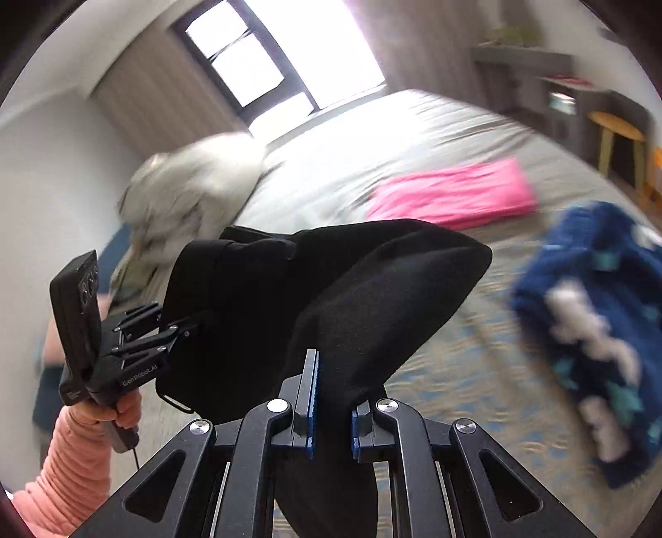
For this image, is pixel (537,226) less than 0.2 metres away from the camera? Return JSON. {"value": false}
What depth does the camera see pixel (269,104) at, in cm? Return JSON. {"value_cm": 175.9}
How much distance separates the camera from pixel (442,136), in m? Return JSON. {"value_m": 0.529}
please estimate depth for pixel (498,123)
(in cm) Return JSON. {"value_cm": 46.4}
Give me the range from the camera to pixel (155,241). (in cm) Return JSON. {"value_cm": 95.4}
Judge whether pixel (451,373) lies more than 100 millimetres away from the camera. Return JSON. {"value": true}
